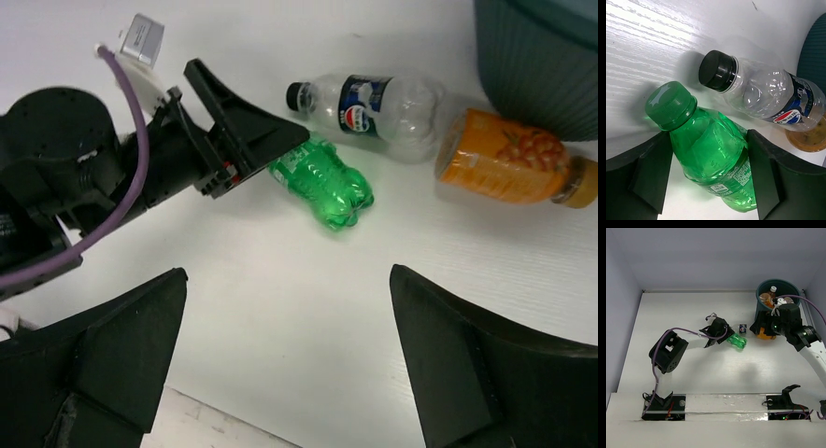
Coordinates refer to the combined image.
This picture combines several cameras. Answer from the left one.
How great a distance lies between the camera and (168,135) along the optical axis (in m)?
0.289

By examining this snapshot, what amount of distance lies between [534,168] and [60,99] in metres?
0.321

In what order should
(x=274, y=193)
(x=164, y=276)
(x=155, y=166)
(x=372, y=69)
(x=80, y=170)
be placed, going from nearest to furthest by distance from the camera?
1. (x=164, y=276)
2. (x=80, y=170)
3. (x=155, y=166)
4. (x=372, y=69)
5. (x=274, y=193)

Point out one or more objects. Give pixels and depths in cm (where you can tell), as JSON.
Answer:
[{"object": "bin wall", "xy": [542, 65], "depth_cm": 18.3}, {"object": "green bottle", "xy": [323, 182], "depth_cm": 33.9}, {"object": "orange bottle", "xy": [509, 158], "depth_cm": 27.0}, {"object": "clear bottle", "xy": [373, 102]}, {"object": "table", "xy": [290, 355], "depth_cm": 41.1}]

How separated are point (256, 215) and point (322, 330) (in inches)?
5.85

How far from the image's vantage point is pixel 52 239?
246 mm

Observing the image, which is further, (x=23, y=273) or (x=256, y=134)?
(x=256, y=134)

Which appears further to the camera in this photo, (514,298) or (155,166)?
(514,298)

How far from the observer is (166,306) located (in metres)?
0.128

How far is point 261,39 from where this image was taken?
1.392 feet

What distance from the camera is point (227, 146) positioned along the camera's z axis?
11.65 inches

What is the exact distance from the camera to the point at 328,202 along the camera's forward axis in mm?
342

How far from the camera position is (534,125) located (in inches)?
11.16

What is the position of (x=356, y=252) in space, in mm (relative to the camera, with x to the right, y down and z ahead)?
(57, 26, 382)

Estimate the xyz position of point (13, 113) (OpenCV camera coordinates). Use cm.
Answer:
(-16.4, -6.5, 20.8)

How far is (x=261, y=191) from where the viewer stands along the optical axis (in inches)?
16.73

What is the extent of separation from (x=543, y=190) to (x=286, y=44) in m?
0.299
